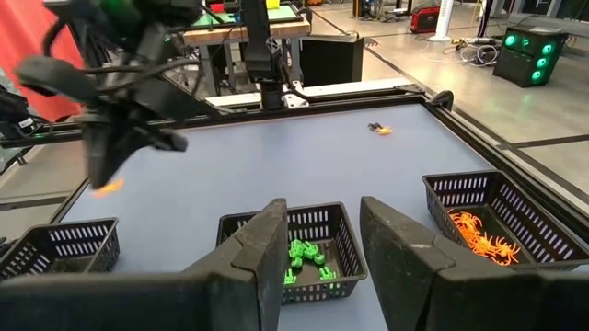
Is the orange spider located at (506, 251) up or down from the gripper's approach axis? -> down
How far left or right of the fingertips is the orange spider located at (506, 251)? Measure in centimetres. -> 23.9cm to the right
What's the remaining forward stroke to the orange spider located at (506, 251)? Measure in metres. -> 0.194m
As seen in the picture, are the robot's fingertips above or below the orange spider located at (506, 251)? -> above
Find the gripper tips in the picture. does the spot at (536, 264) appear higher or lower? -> lower
